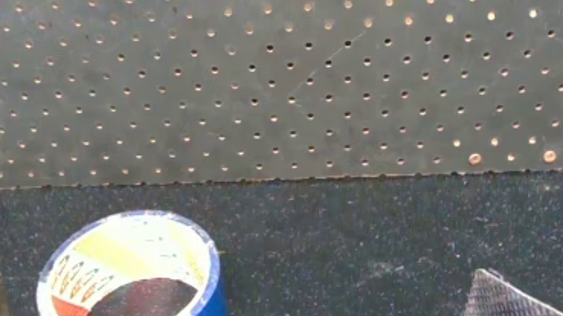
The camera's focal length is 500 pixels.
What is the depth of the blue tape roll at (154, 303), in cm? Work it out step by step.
Physical span ≈ 8.8 cm
Edge pixels: (38, 303), (225, 303)
Span in the image = 225 − 38 = 187 px
Depth = focal length × physical span ÷ span in the image = 500 × 8.8 ÷ 187 = 23.5 cm
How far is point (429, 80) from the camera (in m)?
0.331
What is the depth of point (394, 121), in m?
0.346
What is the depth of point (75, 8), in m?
0.335
